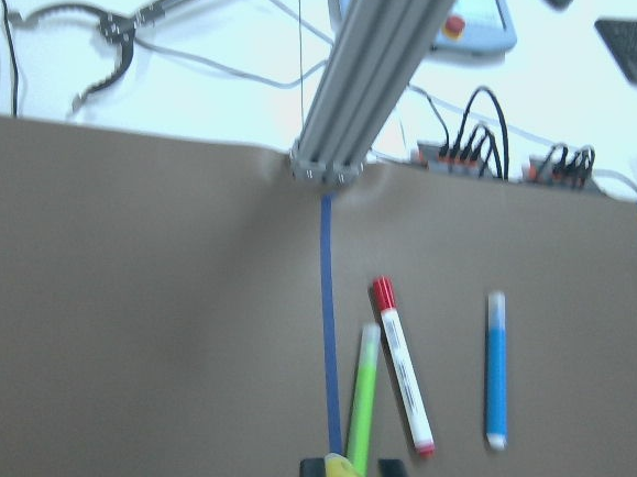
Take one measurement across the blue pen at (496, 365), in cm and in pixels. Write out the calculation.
Actual span ≈ 15.0 cm
Edge pixels: (496, 291), (496, 448)
Span in pixels = 448 − 291 = 157 px
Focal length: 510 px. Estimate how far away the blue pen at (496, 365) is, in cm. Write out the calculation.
Distance from the camera = focal length × actual span / span in pixels = 510 × 15.0 / 157 = 48.7 cm
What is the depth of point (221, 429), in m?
0.38
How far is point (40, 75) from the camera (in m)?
0.63
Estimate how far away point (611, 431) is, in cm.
47.1
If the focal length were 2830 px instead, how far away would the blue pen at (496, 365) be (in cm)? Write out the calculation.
Distance from the camera = focal length × actual span / span in pixels = 2830 × 15.0 / 157 = 270.4 cm
